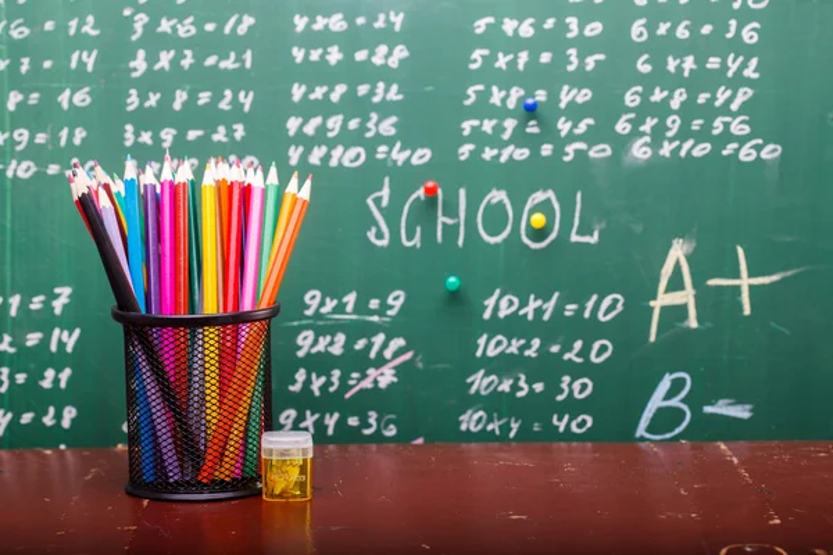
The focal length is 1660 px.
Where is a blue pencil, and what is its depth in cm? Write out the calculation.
Location: (133, 232)
Edge pixels: (128, 156), (142, 311)
Size in pixels = √((142 − 128)² + (311 − 156)²) = 156 px
Real size ≈ 8.4 cm
Depth = focal length × real size / size in pixels = 1660 × 8.4 / 156 = 89.4 cm
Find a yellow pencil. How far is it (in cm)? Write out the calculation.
Location: (208, 300)
Edge pixels: (208, 164), (211, 433)
Size in pixels = √((211 − 208)² + (433 − 164)²) = 269 px
Real size ≈ 14.5 cm
Depth = focal length × real size / size in pixels = 1660 × 14.5 / 269 = 89.5 cm
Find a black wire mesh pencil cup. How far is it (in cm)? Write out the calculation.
Location: (196, 403)
Edge pixels: (189, 500), (204, 315)
Size in pixels = √((204 − 189)² + (500 − 315)²) = 186 px
Real size ≈ 9.9 cm
Depth = focal length × real size / size in pixels = 1660 × 9.9 / 186 = 88.4 cm
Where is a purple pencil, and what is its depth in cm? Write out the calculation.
Location: (167, 239)
Edge pixels: (165, 154), (168, 312)
Size in pixels = √((168 − 165)² + (312 − 154)²) = 158 px
Real size ≈ 8.5 cm
Depth = focal length × real size / size in pixels = 1660 × 8.5 / 158 = 89.3 cm
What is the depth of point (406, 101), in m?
1.11
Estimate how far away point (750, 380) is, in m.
1.13
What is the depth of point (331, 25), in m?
1.11
